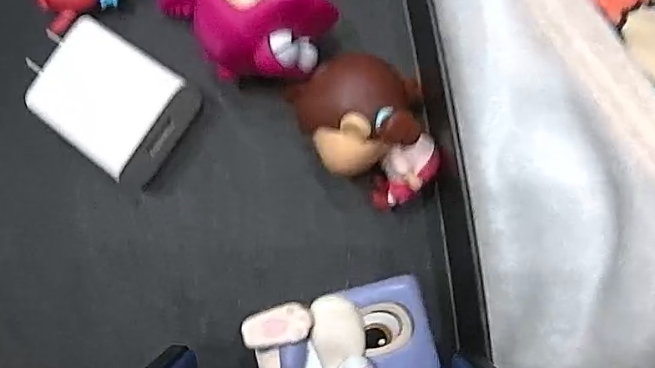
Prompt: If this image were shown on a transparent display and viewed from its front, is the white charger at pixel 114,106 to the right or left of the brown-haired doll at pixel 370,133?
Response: left

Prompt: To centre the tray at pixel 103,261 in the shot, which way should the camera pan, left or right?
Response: left

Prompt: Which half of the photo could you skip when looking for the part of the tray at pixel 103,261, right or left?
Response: right

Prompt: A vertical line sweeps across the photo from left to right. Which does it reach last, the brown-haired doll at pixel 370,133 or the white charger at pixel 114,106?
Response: the brown-haired doll

